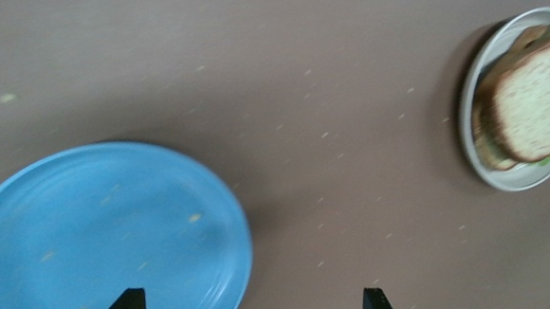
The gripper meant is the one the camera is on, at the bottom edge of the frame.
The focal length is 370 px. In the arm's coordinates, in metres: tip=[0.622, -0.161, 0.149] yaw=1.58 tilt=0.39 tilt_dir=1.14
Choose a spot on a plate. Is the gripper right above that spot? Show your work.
Plate: at (101, 219)
Spot straight below the gripper: (203, 193)
Error right in the image ~ -0.077 m
Error up in the image ~ -0.011 m
Image right, in the arm's axes = (cos(yaw), sin(yaw)) = (cos(1.58), sin(1.58)) = (-0.009, 1.000)
Image up, in the arm's axes = (-sin(yaw), cos(yaw)) = (-1.000, -0.009)
Move = error right * image right + error up * image up = -0.077 * (-0.009, 1.000) + (-0.011) * (-1.000, -0.009) = (0.012, -0.077) m
Goal = tip + move = (0.622, -0.161) + (0.012, -0.077) = (0.634, -0.238) m
Length of the move = sqrt(0.012**2 + (-0.077)**2) = 0.078 m
Lined up (within 0.02 m)? 0.078 >= 0.02, so no
